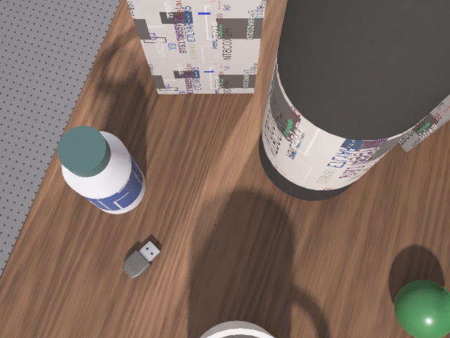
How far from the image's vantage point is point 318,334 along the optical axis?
37.0cm

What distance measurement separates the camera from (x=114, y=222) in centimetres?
39.3

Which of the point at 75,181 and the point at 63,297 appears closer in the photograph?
the point at 75,181

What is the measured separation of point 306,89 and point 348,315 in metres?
0.218

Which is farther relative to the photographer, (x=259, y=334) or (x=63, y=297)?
(x=63, y=297)

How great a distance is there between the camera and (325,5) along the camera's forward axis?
0.173 metres

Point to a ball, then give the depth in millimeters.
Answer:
(423, 309), 336 millimeters

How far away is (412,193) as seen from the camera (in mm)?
398

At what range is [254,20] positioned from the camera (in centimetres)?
31.1

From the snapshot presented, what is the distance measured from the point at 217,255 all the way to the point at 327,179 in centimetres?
11.3

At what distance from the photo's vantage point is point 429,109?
0.724ft

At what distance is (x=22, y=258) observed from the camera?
0.386 m

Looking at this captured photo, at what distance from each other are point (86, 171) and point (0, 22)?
4.055ft

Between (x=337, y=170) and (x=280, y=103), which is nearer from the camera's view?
(x=280, y=103)

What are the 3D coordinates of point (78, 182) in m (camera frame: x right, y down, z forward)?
(-0.095, 0.009, 0.317)

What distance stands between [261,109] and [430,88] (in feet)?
0.773

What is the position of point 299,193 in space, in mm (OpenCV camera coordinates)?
(58, 20, 382)

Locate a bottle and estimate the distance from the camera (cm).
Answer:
(100,169), 30.6 cm

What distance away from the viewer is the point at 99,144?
0.302 metres
